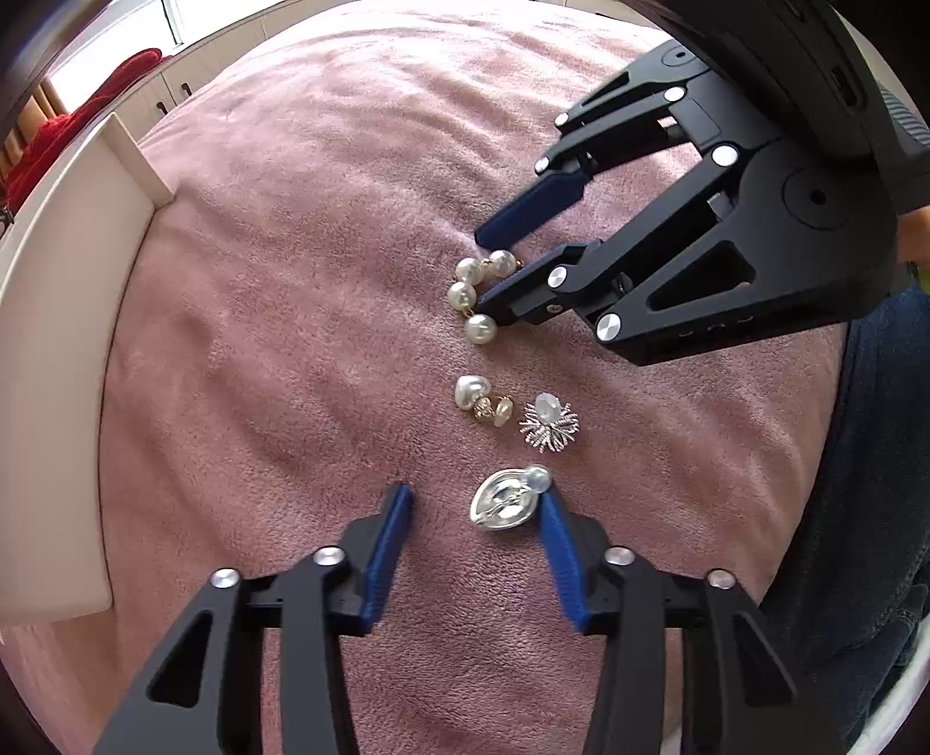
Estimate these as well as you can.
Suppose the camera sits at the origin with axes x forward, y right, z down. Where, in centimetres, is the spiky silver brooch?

(12.3, 2.9, 0.9)

